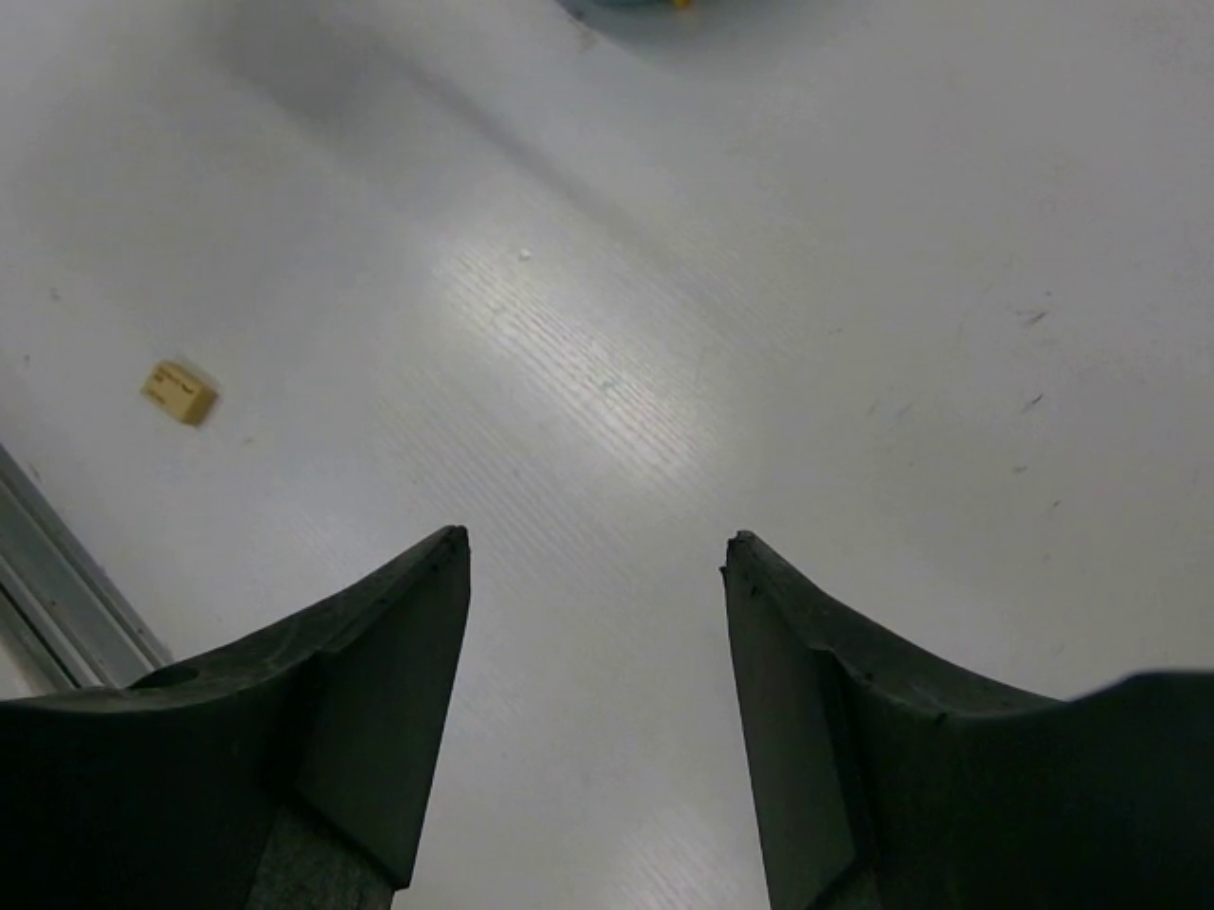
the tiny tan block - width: 2.5 centimetres
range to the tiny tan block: 38.9 centimetres
